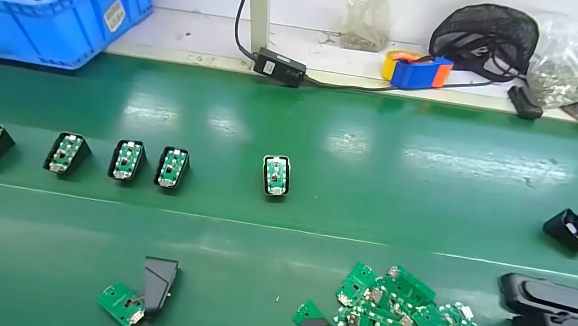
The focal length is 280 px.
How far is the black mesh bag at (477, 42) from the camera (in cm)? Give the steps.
Opposite edges: (438, 24), (533, 54)
True size: about 26.9 cm
Size in pixels = sqrt((533 - 438)^2 + (54 - 24)^2) = 100 px
Distance = focal length * true size / size in pixels = 280 * 26.9 / 100 = 75.3 cm
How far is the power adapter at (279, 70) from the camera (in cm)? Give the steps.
Opposite edges: (256, 58), (303, 79)
True size: about 12.0 cm
Size in pixels = sqrt((303 - 256)^2 + (79 - 58)^2) = 51 px
Distance = focal length * true size / size in pixels = 280 * 12.0 / 51 = 65.9 cm
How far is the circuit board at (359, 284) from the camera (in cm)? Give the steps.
Opposite edges: (369, 267), (340, 303)
True size: about 6.4 cm
Size in pixels = sqrt((369 - 340)^2 + (303 - 267)^2) = 46 px
Distance = focal length * true size / size in pixels = 280 * 6.4 / 46 = 39.0 cm
